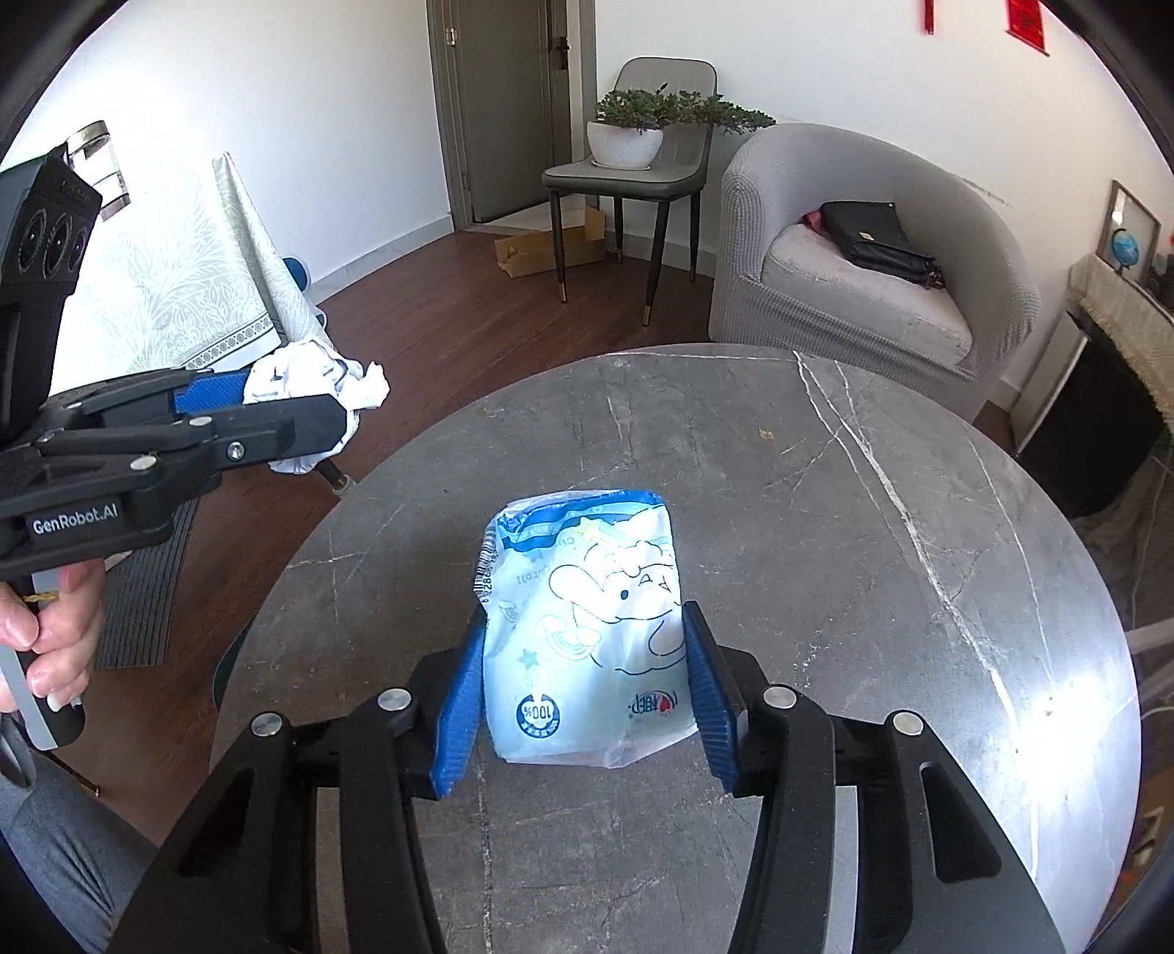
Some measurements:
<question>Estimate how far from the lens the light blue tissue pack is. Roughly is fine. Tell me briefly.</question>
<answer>In this image, the depth of the light blue tissue pack is roughly 11 cm.</answer>
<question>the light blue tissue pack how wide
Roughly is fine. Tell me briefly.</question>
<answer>To fit around the light blue tissue pack, the fingers should spread 5 cm.</answer>
